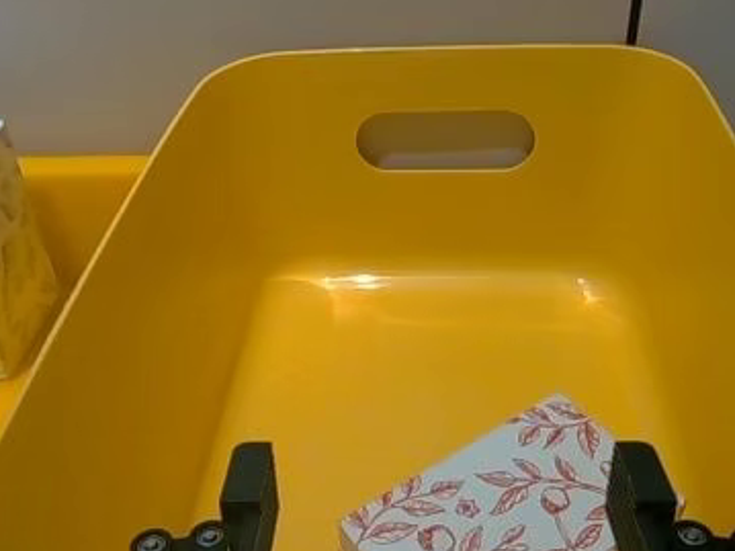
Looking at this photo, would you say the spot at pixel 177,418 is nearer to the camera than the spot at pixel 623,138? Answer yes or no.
yes
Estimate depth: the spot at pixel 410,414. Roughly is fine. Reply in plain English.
Roughly 0.34 m.
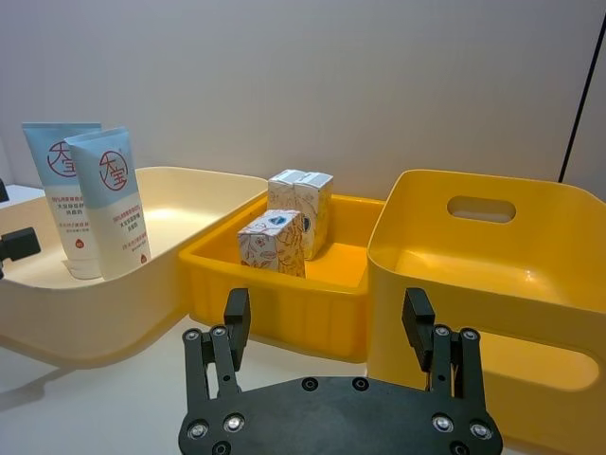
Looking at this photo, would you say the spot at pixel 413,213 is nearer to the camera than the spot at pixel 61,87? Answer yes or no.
yes
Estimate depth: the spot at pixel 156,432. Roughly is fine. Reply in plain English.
Roughly 0.26 m.
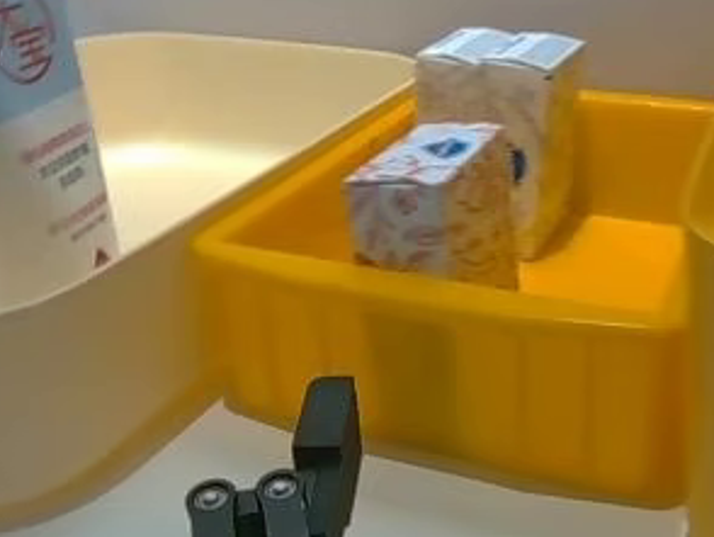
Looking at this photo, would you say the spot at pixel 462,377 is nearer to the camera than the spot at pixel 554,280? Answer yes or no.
yes
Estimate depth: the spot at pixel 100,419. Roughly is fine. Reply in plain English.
Roughly 0.34 m.
